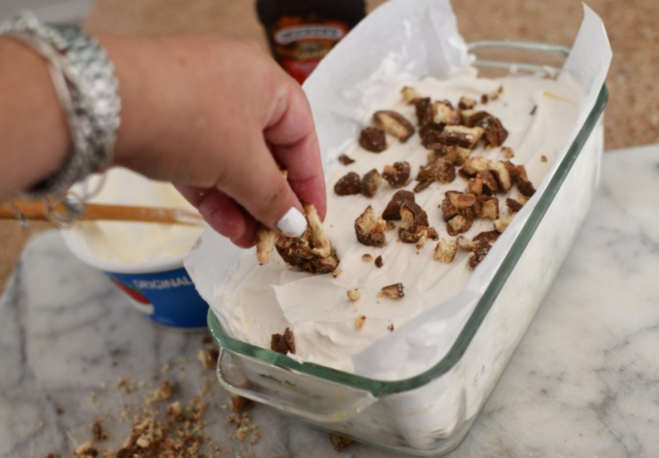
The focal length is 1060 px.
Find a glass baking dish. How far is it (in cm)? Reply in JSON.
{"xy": [480, 338], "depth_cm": 47.5}
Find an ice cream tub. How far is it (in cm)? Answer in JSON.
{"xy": [143, 252], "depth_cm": 64.3}
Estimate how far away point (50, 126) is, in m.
0.387
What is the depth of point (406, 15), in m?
0.617
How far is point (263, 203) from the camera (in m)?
0.446
